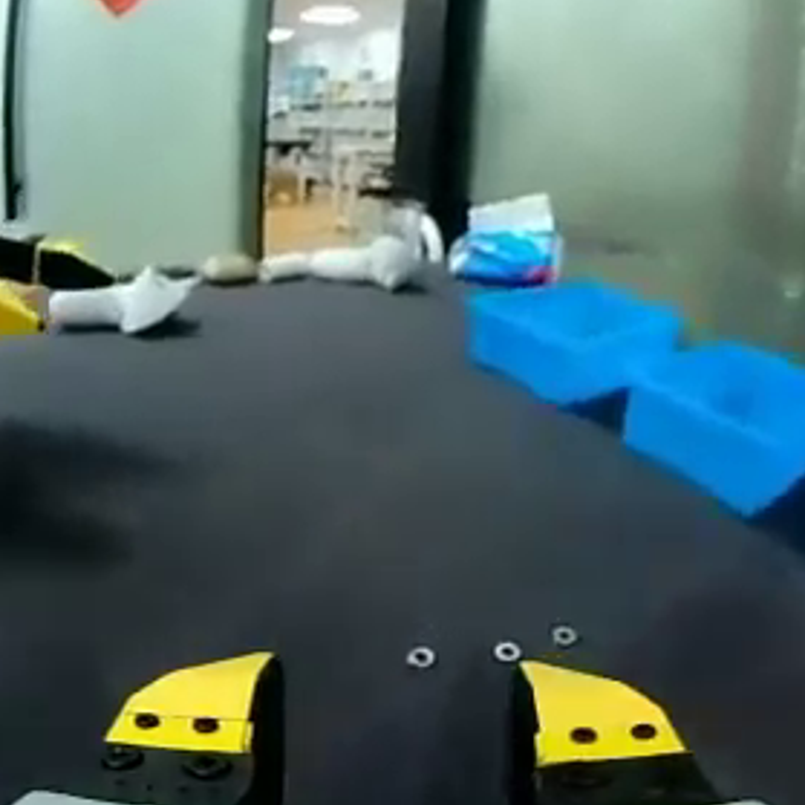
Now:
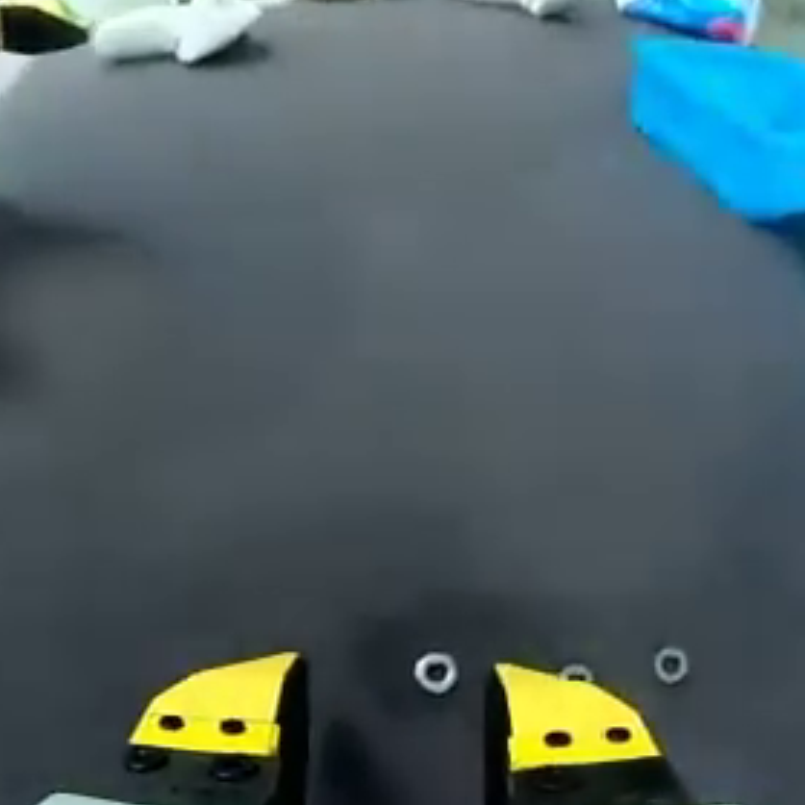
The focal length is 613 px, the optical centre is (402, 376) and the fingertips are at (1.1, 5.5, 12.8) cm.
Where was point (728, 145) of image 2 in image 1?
[540, 358]
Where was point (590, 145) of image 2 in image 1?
[442, 379]
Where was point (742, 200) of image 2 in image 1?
[554, 394]
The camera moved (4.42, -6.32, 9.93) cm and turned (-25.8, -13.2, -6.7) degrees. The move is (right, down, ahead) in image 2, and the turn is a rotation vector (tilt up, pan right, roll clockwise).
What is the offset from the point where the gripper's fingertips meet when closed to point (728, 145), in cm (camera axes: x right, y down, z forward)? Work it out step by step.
Same point in image 1: (540, 358)
Lens distortion: too large to triangulate
Depth: about 26.0 cm
Right of the camera: about 16.4 cm
Down from the camera: about -11.6 cm
From the fingertips = (right, down, depth) - fingertips = (16.4, -11.6, 26.0) - (1.1, 5.5, 12.8) = (15.3, -17.1, 13.2) cm
Between the fingers? no
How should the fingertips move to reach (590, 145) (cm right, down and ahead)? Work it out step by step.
Same point in image 1: (442, 379)
Lens distortion: too large to triangulate
Depth: about 30.3 cm
Right of the camera: about 10.1 cm
Down from the camera: about -12.4 cm
From the fingertips = (right, down, depth) - fingertips = (10.1, -12.4, 30.3) - (1.1, 5.5, 12.8) = (9.0, -17.9, 17.5) cm
Between the fingers? no
